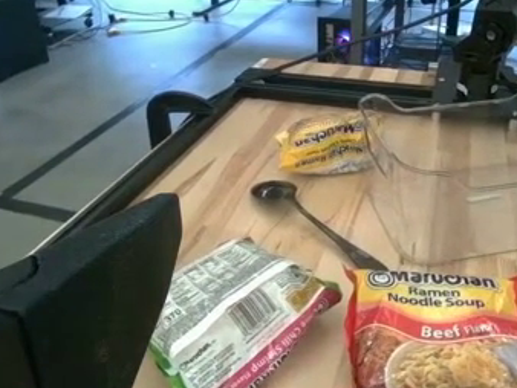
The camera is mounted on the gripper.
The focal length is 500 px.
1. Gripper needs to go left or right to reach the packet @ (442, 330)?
right
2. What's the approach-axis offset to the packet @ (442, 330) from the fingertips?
approximately 6.7 in
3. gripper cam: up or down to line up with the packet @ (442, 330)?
down
